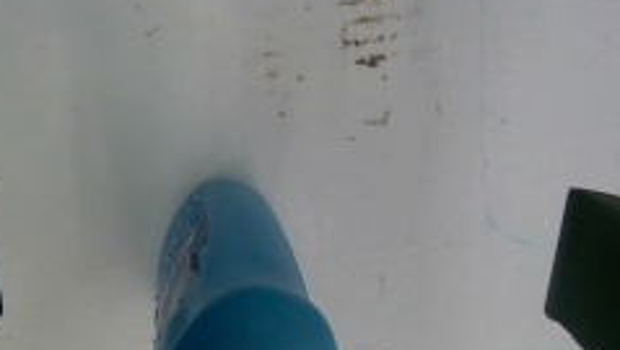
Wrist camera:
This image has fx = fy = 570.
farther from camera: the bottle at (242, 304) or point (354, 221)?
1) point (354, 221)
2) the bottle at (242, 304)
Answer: 1)
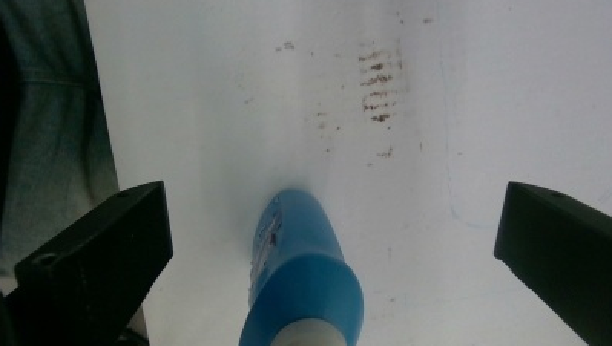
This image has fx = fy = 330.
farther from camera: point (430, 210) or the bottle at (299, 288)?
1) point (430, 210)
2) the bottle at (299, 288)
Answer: 1)
